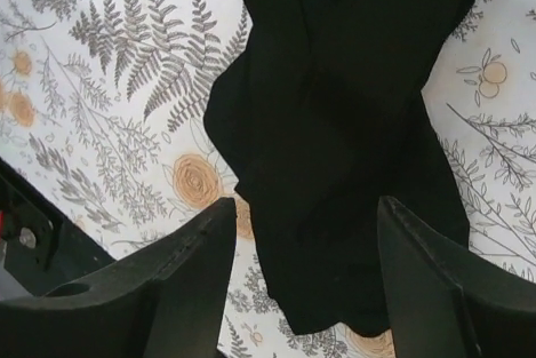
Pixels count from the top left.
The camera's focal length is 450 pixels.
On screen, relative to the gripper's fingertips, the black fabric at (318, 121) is higher.
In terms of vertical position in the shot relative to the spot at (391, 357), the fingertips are further up.
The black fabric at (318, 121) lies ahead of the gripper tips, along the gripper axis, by 6.2 cm.
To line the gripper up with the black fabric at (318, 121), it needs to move 0.5 cm to the right.
